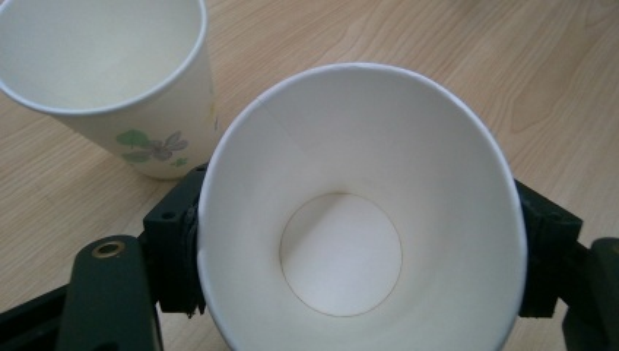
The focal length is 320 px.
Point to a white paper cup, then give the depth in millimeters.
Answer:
[358,220], 132 millimeters

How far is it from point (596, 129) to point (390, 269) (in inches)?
7.46

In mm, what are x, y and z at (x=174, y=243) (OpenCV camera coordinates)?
(-30, 15, 70)

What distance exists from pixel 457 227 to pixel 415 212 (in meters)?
0.02

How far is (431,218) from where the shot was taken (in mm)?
97

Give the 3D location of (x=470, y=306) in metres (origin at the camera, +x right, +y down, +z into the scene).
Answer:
(0.038, 0.030, 0.074)

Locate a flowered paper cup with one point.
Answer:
[110, 81]

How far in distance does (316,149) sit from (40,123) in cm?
17.5

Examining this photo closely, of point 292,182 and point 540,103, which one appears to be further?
point 540,103

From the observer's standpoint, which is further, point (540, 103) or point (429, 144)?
point (540, 103)

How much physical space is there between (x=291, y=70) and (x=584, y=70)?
0.683 feet

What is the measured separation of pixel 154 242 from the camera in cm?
7.0

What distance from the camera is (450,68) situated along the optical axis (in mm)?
216

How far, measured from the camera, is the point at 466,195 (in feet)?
0.27

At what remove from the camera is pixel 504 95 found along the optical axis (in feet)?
0.69

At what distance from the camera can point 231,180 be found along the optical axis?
8.2 centimetres

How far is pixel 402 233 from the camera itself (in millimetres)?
121

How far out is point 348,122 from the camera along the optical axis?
0.10 metres

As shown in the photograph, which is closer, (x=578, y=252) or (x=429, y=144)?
(x=578, y=252)
